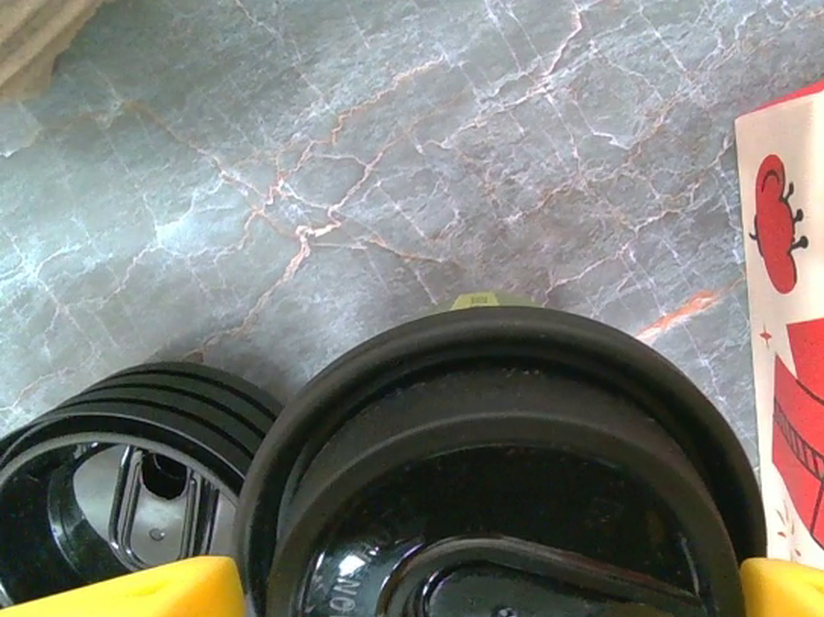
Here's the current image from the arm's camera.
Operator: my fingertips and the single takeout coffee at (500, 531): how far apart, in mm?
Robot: Roughly 16 millimeters
